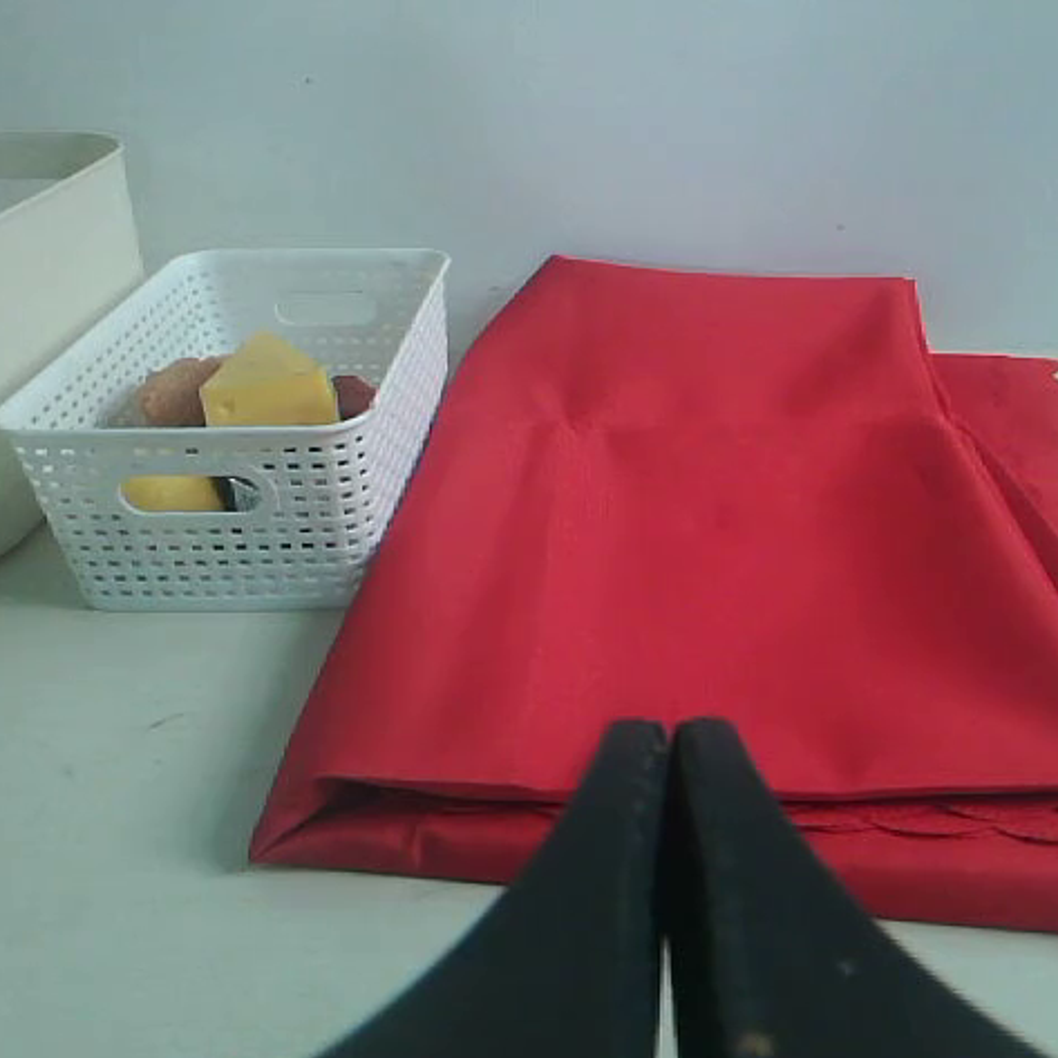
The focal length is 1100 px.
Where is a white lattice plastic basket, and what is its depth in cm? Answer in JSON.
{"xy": [361, 307], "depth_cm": 61.3}
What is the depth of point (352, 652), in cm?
39.9
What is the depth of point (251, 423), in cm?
46.0
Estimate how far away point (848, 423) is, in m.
0.574
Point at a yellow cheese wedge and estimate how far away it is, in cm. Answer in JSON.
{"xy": [267, 381], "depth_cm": 46.4}
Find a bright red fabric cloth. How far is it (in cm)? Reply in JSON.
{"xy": [703, 493], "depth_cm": 52.2}
